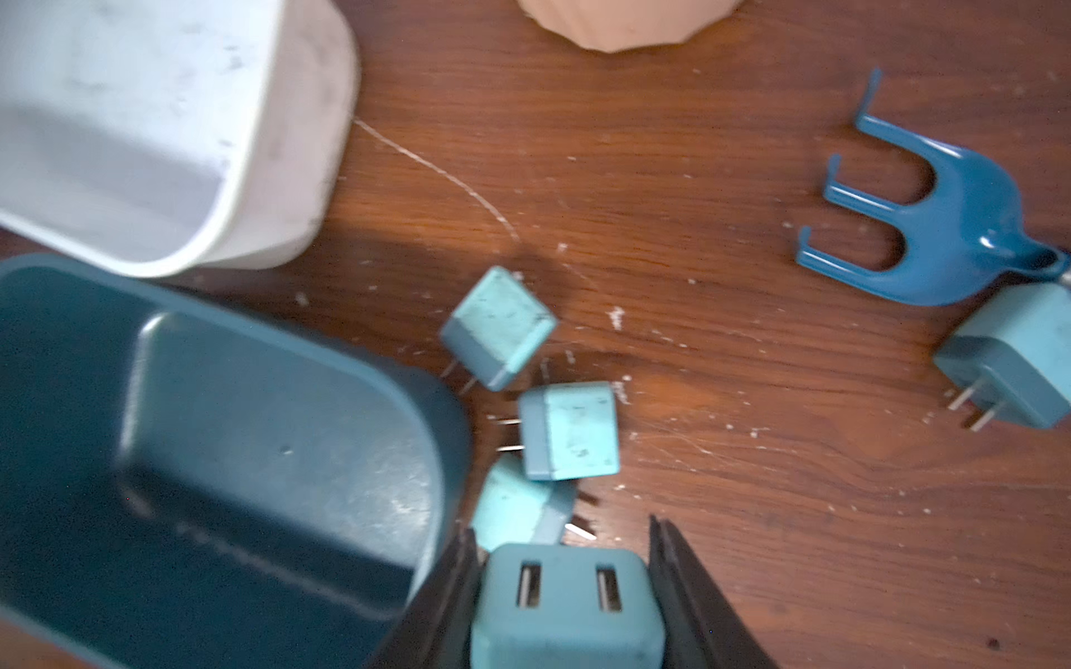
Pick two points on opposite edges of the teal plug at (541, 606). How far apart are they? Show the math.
Physical span: about 3.5 cm
Opposite edges: (476, 606), (658, 606)
Span in the image = 658 - 476 = 182 px
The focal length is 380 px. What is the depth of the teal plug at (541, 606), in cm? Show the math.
Distance from the camera = focal length * physical span / span in the image = 380 * 3.5 / 182 = 7.3 cm
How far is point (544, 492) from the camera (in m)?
0.18
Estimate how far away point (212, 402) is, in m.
0.23
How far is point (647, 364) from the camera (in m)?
0.20
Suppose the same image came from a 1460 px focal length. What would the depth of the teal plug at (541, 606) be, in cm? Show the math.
Distance from the camera = focal length * physical span / span in the image = 1460 * 3.5 / 182 = 28.1 cm
